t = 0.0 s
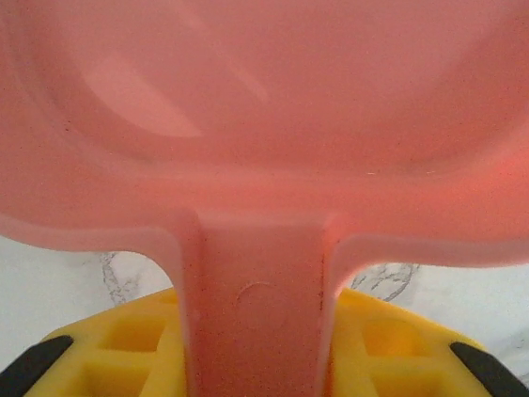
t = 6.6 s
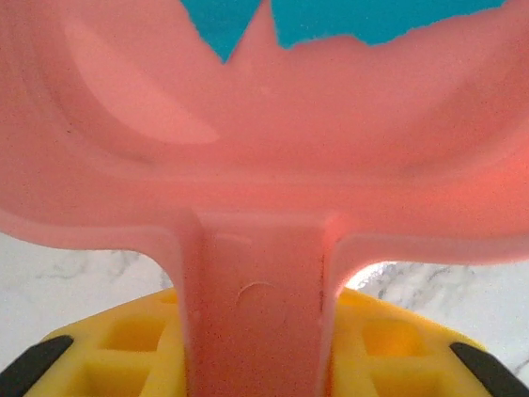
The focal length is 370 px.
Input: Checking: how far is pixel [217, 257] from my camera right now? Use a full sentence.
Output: Pixel [217, 257] sits 2.8 inches from the camera.
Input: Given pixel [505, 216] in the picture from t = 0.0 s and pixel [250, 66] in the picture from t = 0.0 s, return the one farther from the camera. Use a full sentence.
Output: Between pixel [505, 216] in the picture from t = 0.0 s and pixel [250, 66] in the picture from t = 0.0 s, the object deeper in the scene is pixel [250, 66] in the picture from t = 0.0 s.
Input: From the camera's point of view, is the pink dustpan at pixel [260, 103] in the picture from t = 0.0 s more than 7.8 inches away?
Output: Nope
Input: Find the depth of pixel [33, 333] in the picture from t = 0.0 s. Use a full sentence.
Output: Pixel [33, 333] in the picture from t = 0.0 s sits 6.1 inches from the camera.
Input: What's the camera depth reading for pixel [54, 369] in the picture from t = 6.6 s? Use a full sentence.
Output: The distance from the camera to pixel [54, 369] in the picture from t = 6.6 s is 2.5 inches.
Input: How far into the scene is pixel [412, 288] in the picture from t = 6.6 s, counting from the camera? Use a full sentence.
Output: Along the camera's viewing axis, pixel [412, 288] in the picture from t = 6.6 s is 6.7 inches out.
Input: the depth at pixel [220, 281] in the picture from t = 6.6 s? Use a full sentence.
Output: The estimated depth of pixel [220, 281] in the picture from t = 6.6 s from the camera is 2.8 inches.
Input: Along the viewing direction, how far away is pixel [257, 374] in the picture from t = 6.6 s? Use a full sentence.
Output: In camera coordinates, pixel [257, 374] in the picture from t = 6.6 s has a depth of 2.9 inches.
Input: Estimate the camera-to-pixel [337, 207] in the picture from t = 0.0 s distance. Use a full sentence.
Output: Pixel [337, 207] in the picture from t = 0.0 s has a depth from the camera of 2.8 inches.
